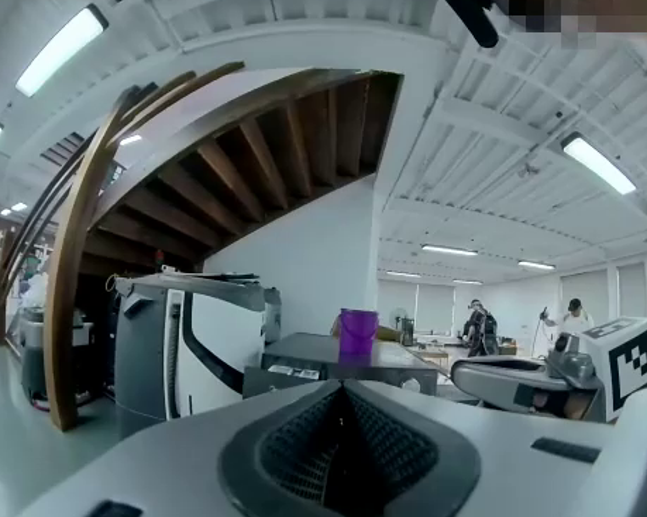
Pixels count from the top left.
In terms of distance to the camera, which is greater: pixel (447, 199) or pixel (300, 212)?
pixel (447, 199)
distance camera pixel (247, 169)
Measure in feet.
5.0 ft
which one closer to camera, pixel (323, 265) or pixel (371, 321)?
pixel (371, 321)
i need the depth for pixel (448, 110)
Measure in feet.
4.0 ft
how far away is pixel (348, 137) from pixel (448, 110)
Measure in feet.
2.7 ft
